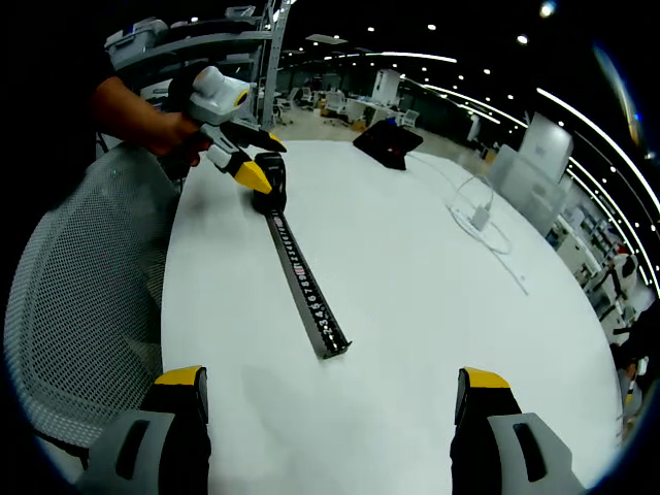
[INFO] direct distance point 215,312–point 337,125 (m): 4.200
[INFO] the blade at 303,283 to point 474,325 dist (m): 0.237
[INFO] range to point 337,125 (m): 3.495
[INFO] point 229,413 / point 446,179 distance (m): 0.775
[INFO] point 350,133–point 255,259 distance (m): 3.661
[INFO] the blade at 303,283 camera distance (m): 0.238
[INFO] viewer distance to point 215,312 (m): 0.201
